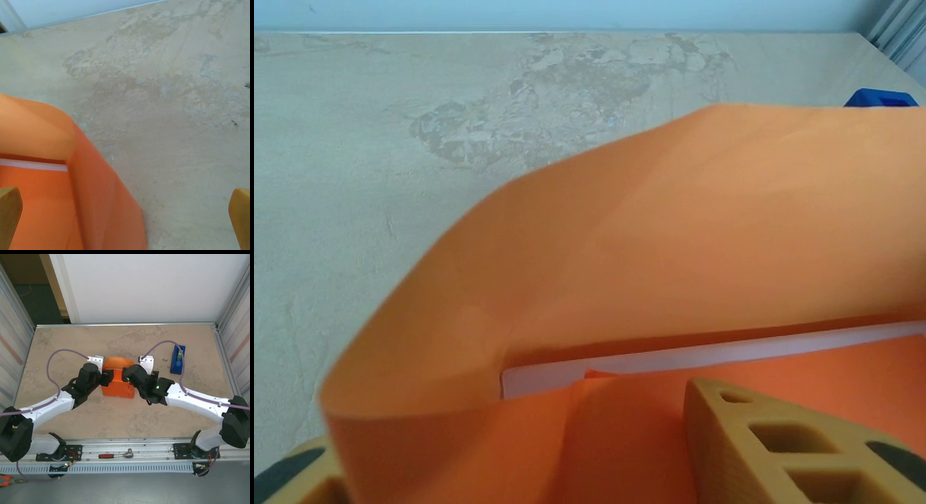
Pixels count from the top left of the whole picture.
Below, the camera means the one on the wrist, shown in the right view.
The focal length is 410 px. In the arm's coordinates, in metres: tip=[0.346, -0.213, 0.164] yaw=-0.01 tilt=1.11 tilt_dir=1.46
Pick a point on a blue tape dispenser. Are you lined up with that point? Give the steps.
Blue tape dispenser: at (881, 98)
Where the gripper would land if lowered vertically: (532, 484)
Offset right in the image ≈ 0.286 m
Offset up in the image ≈ 0.305 m
Image right, in the arm's axes = (cos(yaw), sin(yaw)) = (cos(-0.01), sin(-0.01)) = (1.000, -0.010)
Image up, in the arm's axes = (-sin(yaw), cos(yaw)) = (0.010, 1.000)
Move = offset right × image right + offset up × image up = 0.286 × (1.000, -0.010) + 0.305 × (0.010, 1.000) = (0.289, 0.302) m
New position = tip + move = (0.346, -0.213) + (0.289, 0.302) = (0.635, 0.089) m
Distance to move = √(0.289² + 0.302²) = 0.418 m
Lined up (within 0.02 m)? 0.418 ≥ 0.02, so no
